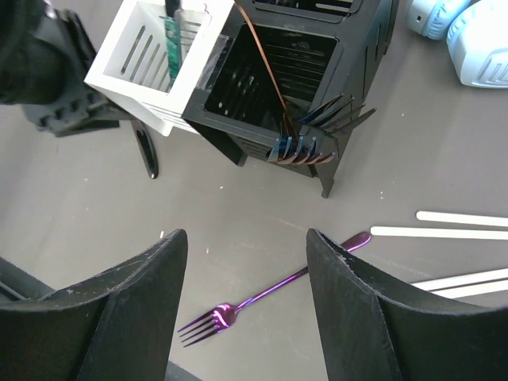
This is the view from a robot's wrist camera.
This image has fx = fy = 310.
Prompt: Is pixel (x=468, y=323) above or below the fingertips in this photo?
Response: below

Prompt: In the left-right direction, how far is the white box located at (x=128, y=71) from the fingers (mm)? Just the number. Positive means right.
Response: -113

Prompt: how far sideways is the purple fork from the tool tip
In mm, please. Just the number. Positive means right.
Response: -32

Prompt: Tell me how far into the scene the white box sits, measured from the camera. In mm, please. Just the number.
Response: 289

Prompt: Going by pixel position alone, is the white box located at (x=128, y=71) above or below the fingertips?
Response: above

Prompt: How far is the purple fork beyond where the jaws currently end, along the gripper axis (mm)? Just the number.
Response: 26

